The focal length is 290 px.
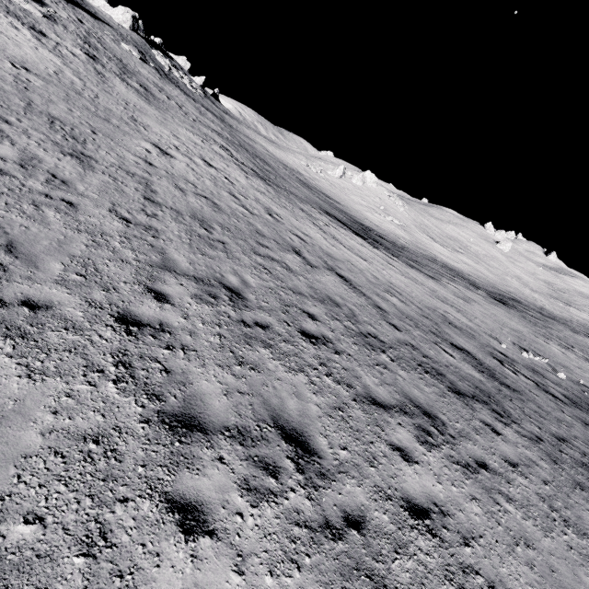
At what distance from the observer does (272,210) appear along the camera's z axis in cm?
1656

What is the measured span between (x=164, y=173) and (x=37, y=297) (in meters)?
9.62

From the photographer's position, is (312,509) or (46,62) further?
(46,62)

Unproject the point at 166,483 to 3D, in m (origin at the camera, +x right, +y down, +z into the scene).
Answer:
(-1.52, 2.25, 3.50)

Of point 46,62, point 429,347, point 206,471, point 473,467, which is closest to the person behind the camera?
point 206,471

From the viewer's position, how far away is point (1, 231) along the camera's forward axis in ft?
18.3

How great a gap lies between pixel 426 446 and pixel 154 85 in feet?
119

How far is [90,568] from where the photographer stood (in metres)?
2.68

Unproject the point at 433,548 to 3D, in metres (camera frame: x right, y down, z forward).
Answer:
(2.07, 3.78, 4.38)

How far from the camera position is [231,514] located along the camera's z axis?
3541mm

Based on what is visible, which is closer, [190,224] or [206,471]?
[206,471]

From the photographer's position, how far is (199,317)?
6.22m

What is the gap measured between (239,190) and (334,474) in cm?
1494

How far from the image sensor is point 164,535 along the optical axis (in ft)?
10.2

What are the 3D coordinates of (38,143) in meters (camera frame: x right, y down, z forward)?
(-8.13, -4.80, 9.34)

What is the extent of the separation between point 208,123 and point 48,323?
31813mm

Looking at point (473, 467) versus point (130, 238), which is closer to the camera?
point (473, 467)

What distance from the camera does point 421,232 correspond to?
52.5 metres

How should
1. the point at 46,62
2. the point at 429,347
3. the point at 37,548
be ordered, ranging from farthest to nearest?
the point at 46,62 > the point at 429,347 > the point at 37,548

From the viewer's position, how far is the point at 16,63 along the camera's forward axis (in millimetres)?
14312

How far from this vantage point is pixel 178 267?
7402 mm

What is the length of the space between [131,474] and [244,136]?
1832 inches

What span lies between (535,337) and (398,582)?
26.4 meters
